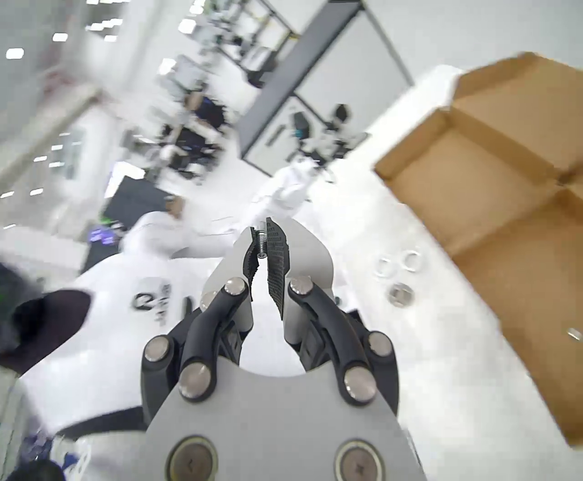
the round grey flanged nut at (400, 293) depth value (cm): 48.7
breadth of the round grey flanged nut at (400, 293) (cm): 5.6
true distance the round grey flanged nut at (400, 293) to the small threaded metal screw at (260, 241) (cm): 48.0
